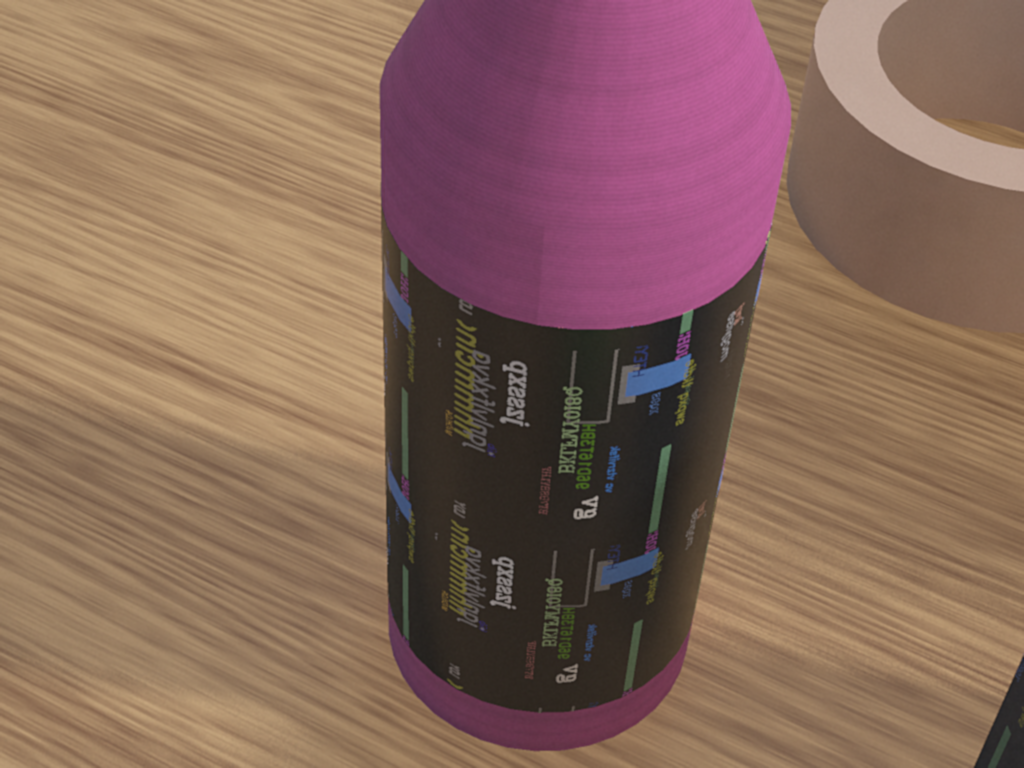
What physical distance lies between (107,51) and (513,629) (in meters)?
0.276

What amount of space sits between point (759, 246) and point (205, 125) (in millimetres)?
263

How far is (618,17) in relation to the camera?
0.824 feet

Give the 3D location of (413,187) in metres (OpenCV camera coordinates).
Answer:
(-0.016, -0.031, 0.274)

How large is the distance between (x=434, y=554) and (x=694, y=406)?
0.209 ft

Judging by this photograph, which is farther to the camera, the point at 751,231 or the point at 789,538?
the point at 789,538

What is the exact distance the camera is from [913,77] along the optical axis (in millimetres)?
511

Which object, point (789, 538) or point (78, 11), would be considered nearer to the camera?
point (789, 538)

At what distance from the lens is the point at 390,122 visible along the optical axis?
0.905 ft

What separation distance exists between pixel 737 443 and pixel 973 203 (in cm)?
8.5

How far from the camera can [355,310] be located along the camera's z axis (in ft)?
1.504

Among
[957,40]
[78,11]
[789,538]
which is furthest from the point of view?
[78,11]

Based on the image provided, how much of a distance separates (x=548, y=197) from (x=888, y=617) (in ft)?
0.583

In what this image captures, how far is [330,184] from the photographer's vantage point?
1.619 feet

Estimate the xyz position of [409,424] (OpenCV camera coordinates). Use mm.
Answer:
(-19, 7, 316)

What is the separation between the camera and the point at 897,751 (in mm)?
372

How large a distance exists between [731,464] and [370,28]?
0.670 ft

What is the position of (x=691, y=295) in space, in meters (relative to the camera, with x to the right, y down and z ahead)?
(0.029, -0.014, 0.278)

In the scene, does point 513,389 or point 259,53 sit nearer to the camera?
point 513,389

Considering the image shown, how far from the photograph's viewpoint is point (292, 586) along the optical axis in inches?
15.56

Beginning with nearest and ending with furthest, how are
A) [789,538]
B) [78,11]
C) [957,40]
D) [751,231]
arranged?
[751,231] → [789,538] → [957,40] → [78,11]

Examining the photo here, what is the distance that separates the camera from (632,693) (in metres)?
0.362

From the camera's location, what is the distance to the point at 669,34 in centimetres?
25.4
